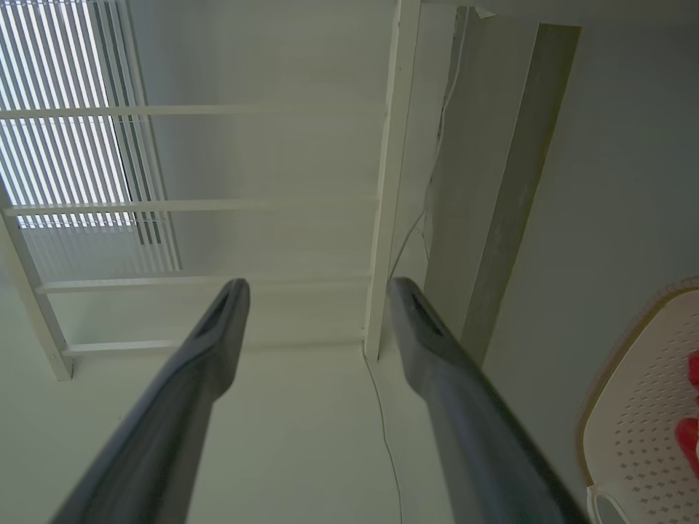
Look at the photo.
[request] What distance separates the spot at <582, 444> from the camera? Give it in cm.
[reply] 42.0 centimetres
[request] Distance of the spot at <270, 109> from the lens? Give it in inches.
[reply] 26.3 inches
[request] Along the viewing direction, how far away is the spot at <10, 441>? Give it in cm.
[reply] 79.0 centimetres
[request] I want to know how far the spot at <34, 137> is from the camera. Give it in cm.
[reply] 65.5 centimetres
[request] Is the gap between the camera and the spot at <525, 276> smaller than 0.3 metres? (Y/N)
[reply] N
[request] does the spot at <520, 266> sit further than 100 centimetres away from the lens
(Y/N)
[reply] N
